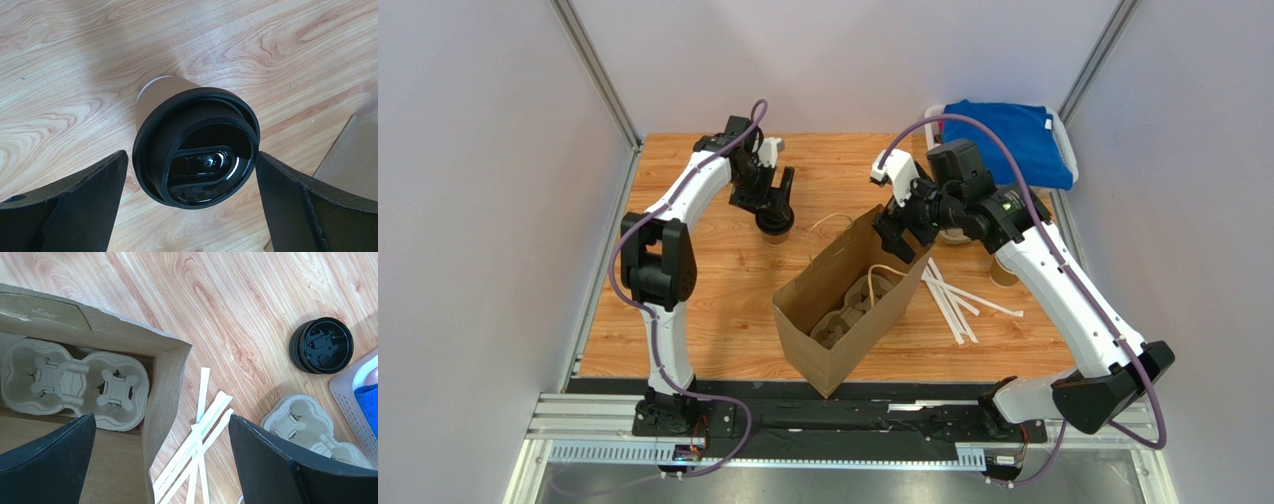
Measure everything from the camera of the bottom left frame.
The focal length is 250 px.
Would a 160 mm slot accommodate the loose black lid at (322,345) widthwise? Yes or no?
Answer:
yes
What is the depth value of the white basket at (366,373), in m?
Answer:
roughly 0.344 m
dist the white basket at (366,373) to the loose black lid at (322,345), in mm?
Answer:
roughly 86 mm
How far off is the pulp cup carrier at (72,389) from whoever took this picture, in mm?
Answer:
roughly 373 mm
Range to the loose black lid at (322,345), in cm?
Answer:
roughly 41.1 cm
